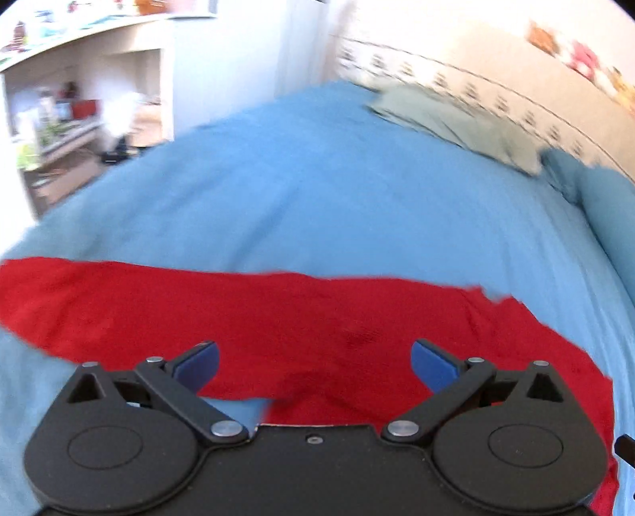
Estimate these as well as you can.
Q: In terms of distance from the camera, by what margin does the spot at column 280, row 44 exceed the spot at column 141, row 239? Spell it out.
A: seventy-three centimetres
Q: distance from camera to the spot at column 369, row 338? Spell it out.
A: twenty-seven centimetres
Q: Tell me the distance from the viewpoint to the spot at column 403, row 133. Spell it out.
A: eighty-one centimetres
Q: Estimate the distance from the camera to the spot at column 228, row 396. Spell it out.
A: twenty-one centimetres
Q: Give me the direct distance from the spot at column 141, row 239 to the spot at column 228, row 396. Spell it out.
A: twenty-three centimetres
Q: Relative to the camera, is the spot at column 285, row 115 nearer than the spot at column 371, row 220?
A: nope
